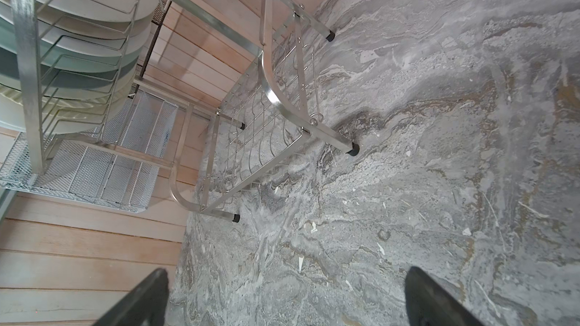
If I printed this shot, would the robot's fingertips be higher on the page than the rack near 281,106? no
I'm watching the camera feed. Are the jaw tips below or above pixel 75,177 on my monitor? below
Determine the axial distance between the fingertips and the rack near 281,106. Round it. 18 cm
